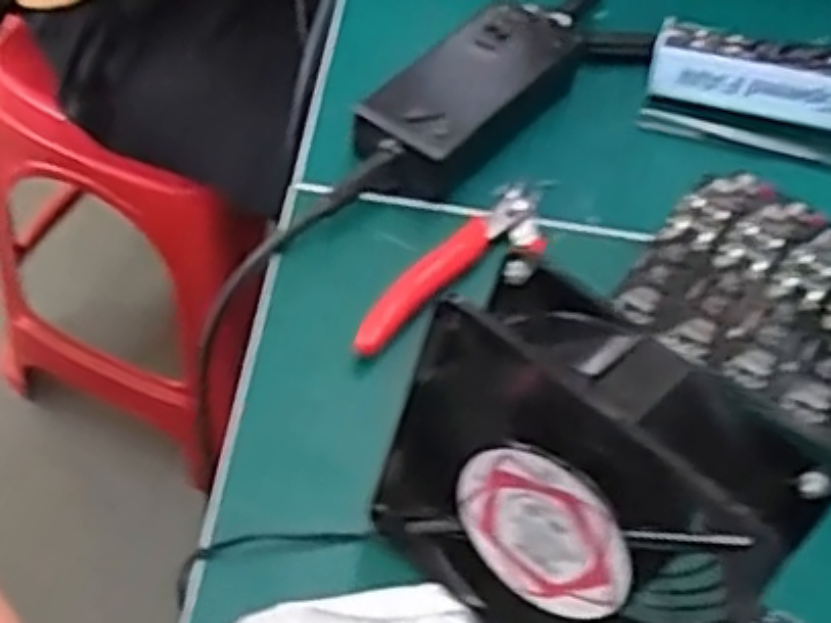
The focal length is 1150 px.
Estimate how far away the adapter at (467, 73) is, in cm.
53.6
